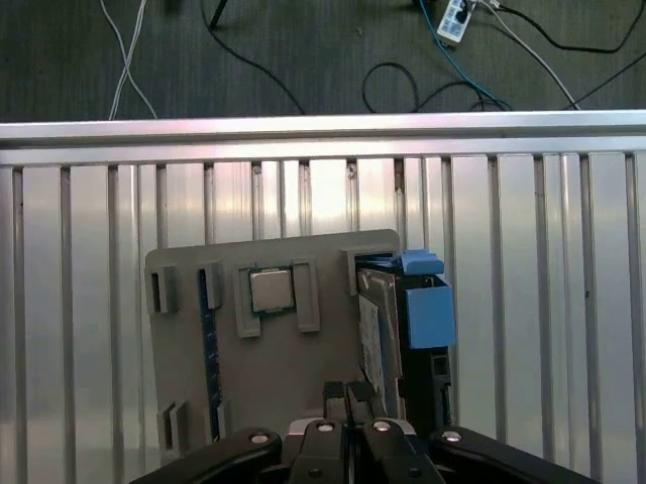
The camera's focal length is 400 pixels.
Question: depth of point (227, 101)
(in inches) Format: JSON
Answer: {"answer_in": 47}

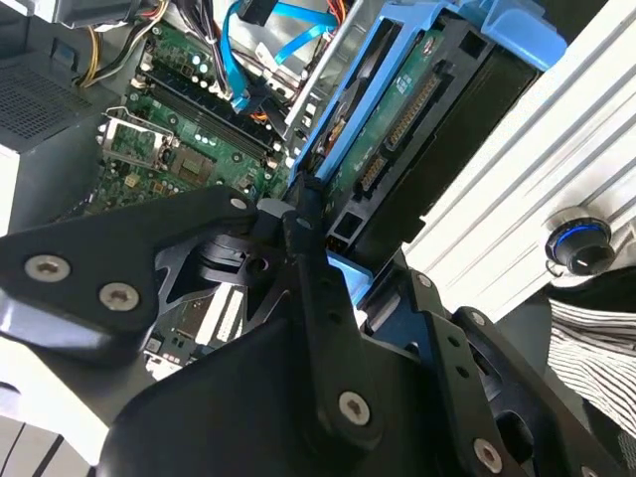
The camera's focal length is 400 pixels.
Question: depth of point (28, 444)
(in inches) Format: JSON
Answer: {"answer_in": 47}

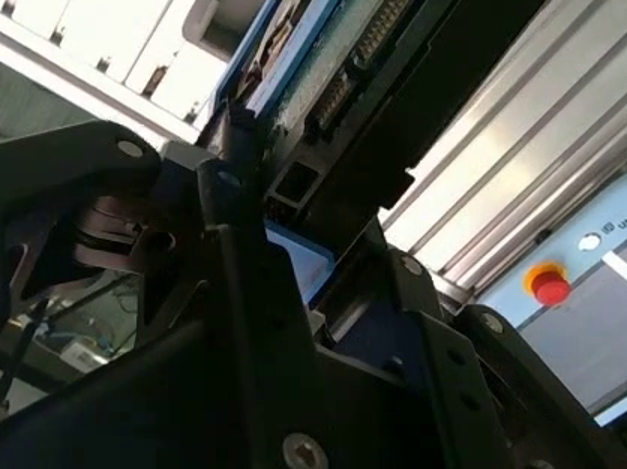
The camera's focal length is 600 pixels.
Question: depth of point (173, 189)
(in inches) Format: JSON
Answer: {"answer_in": 4}

